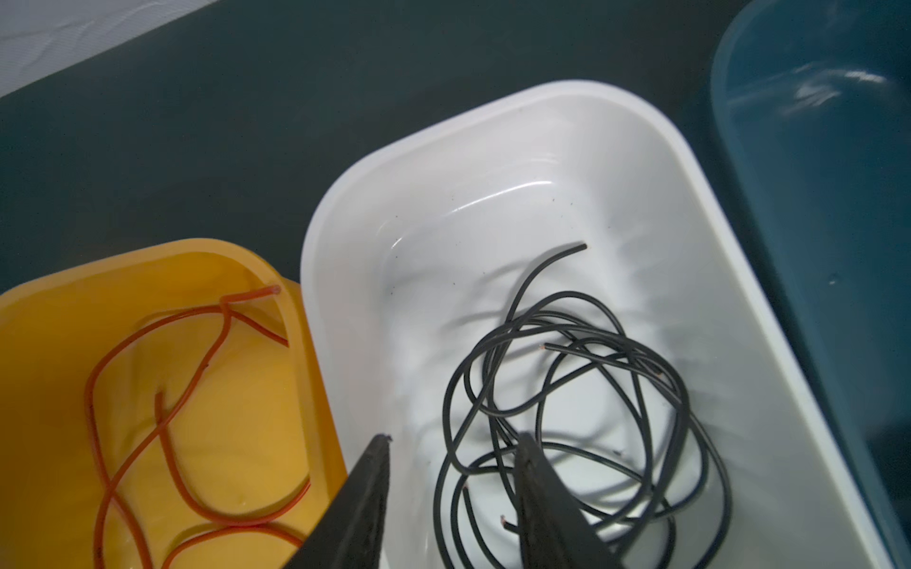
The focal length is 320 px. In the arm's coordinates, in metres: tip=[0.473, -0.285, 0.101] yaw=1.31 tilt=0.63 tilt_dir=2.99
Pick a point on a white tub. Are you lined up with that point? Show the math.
White tub: at (492, 113)
Spot straight below the gripper: (458, 398)
Offset right in the image: about 0.019 m
Offset up in the image: about 0.119 m
Image right, in the arm's axes = (cos(yaw), sin(yaw)) = (cos(1.31), sin(1.31)) = (0.258, 0.966)
Image up, in the arm's axes = (-sin(yaw), cos(yaw)) = (-0.966, 0.258)
Move = offset right * image right + offset up * image up = 0.019 * (0.258, 0.966) + 0.119 * (-0.966, 0.258) = (-0.110, 0.049) m
New position = tip + move = (0.473, -0.285) + (-0.110, 0.049) = (0.363, -0.236) m
Length of the move = sqrt((-0.110)^2 + 0.049^2) = 0.120 m
Lined up (within 0.02 m)? 0.120 >= 0.02, so no
